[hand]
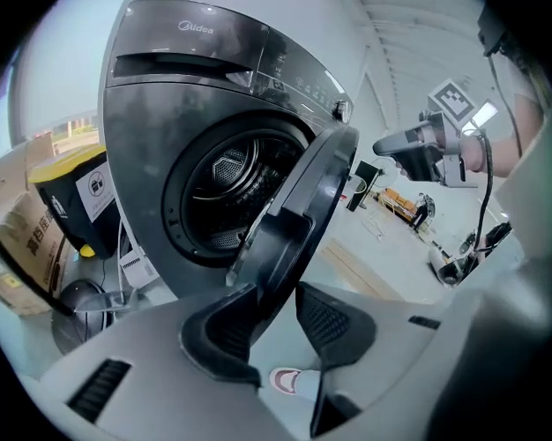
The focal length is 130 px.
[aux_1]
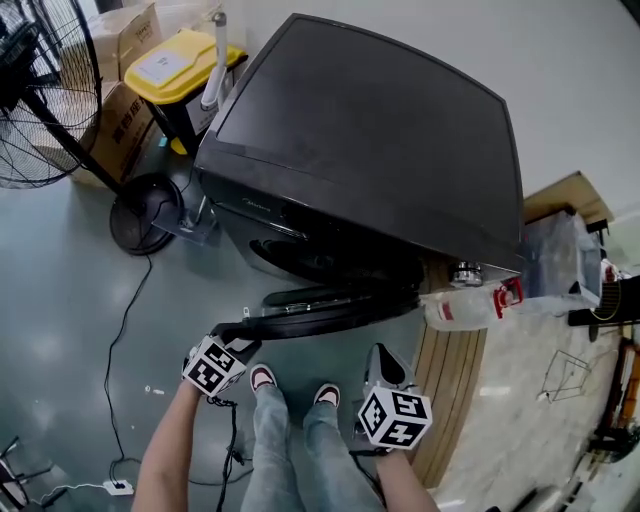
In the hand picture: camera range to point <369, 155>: 3.2 metres
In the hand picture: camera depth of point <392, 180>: 2.7 metres
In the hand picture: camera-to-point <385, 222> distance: 2.9 metres
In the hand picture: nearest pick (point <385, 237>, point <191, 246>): Point <191, 246>
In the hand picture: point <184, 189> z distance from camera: 0.2 metres
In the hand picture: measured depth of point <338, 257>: 1.2 metres
